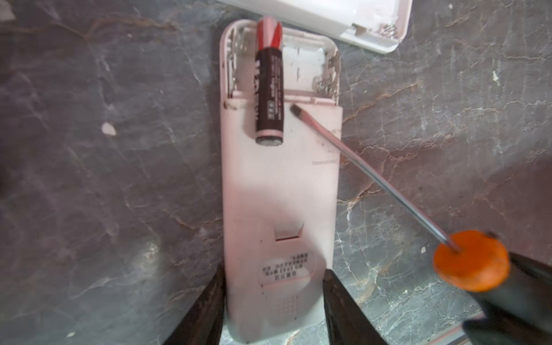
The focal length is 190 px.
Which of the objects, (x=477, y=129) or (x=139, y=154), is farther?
(x=477, y=129)

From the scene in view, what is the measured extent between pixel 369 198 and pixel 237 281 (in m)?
0.087

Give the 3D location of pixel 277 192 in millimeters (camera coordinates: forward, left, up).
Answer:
(83, -1, -8)

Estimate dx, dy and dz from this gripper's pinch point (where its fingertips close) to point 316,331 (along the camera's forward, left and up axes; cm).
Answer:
(2.7, -2.7, -4.3)

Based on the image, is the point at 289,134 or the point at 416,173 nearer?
the point at 289,134

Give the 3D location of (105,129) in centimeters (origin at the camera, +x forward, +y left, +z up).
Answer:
(7.5, 6.5, 1.5)

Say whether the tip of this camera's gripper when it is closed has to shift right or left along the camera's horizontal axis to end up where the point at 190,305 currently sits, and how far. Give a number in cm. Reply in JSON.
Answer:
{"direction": "left", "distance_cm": 4.0}

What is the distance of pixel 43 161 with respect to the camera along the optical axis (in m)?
0.071

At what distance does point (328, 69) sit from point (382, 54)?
0.041 metres

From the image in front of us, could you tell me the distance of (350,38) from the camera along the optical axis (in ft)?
0.307

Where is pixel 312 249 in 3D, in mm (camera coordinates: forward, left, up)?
(92, -18, -35)

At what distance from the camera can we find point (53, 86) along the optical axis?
2.72 inches

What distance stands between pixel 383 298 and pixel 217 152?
0.472ft

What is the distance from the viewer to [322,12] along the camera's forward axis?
78mm

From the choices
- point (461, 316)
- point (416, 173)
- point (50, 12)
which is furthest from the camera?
point (461, 316)

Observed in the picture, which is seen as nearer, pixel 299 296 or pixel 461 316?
pixel 299 296

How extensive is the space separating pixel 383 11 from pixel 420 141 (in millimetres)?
76

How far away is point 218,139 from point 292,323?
0.089m

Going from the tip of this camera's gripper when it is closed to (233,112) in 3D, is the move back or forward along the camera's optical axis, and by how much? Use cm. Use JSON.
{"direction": "back", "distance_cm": 2.0}

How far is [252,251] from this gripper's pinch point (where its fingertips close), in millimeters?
23

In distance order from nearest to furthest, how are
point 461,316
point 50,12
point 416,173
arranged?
point 50,12 → point 416,173 → point 461,316

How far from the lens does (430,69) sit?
119 millimetres

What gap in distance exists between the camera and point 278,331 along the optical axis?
9.2cm

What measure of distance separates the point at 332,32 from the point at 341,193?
7.6 centimetres

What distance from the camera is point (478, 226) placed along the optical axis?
156 mm

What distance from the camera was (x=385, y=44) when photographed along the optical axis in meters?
0.099

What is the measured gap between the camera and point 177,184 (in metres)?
0.086
